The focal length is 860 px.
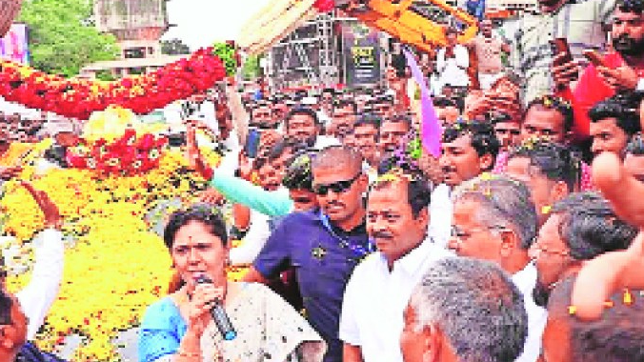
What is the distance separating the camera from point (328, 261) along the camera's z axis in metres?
3.58

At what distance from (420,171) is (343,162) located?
432 millimetres

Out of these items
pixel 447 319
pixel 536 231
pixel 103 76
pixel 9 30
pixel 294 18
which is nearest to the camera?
pixel 447 319

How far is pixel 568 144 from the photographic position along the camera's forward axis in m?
4.59

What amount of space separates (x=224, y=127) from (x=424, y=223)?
684cm

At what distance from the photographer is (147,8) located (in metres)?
51.2

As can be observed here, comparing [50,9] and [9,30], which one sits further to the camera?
[50,9]

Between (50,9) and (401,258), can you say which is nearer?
(401,258)

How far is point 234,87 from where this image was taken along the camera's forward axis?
352 inches

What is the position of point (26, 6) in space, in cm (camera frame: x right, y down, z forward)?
(-1522, -899, 4423)

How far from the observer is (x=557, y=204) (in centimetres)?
276

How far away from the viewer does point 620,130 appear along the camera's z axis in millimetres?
3913

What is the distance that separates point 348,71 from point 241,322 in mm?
23133

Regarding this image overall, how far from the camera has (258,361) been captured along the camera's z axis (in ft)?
9.67

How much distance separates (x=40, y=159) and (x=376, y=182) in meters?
7.27

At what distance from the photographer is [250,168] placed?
6749 millimetres

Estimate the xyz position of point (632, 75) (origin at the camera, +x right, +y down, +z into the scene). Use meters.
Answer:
(1.47, -0.50, 4.12)

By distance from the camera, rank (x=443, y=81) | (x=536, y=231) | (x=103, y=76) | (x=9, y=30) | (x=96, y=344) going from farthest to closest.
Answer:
(x=103, y=76) > (x=443, y=81) > (x=9, y=30) > (x=96, y=344) > (x=536, y=231)

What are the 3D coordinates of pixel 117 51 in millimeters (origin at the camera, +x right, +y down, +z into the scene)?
(-11872, -7490, 49941)

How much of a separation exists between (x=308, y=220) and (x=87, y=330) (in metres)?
2.66

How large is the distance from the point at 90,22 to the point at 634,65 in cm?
5312

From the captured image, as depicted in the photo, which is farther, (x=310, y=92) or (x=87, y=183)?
(x=310, y=92)

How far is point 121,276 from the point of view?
6.40 metres
